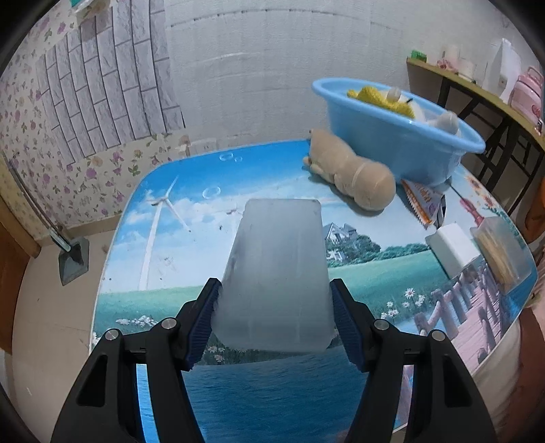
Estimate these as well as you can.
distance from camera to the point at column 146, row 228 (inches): 7.6
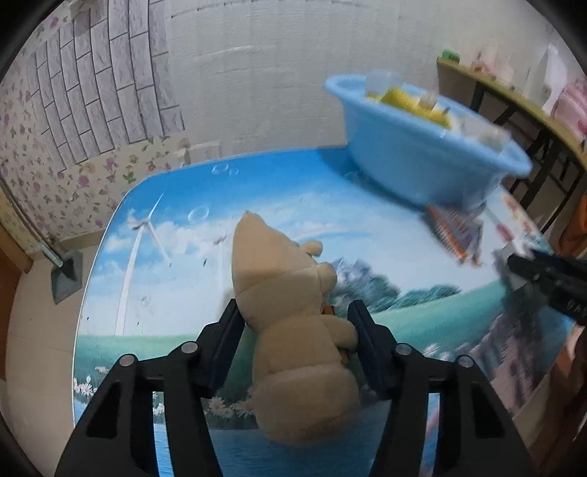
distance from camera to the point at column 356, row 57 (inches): 19.4
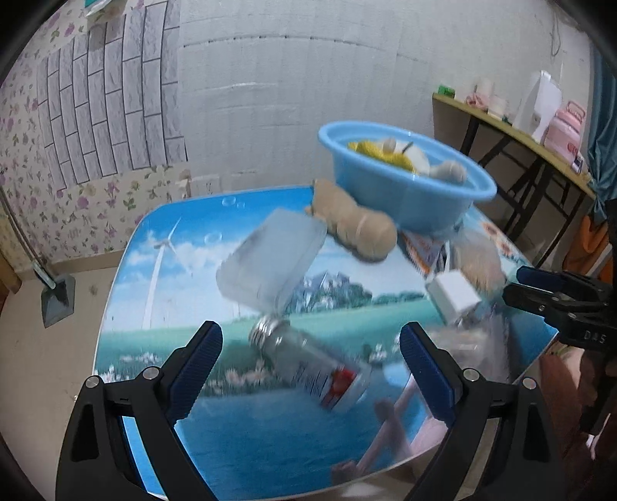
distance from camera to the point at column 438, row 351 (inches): 3.1
